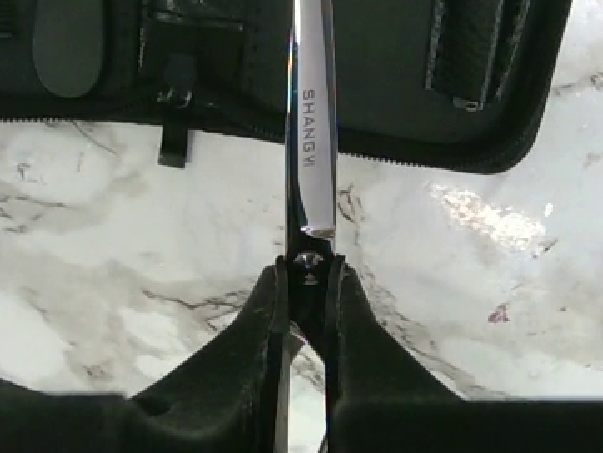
Distance from the scissors at (x=312, y=92) to the sleeve at (x=478, y=9)? Measure in millimetres.
~77mm.
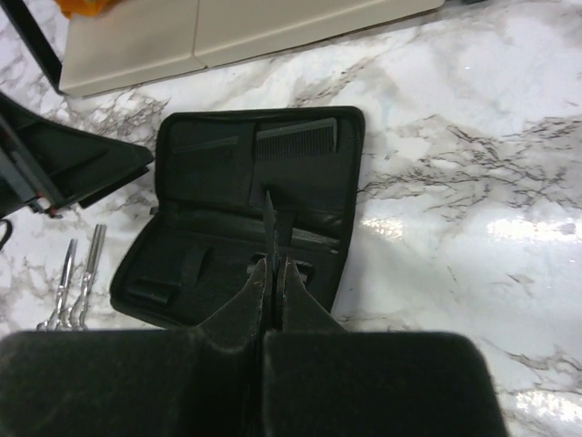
Distance from the point at (x=516, y=340) to the pouch at (x=209, y=269)? Measure in millimetres.
~248mm.
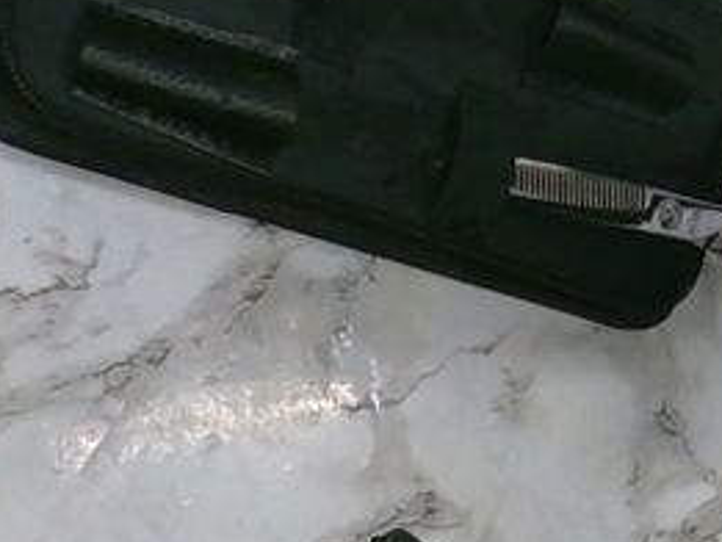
Distance from the point at (x=142, y=92) to the point at (x=374, y=291)? Measure in millimetres.
~85mm.
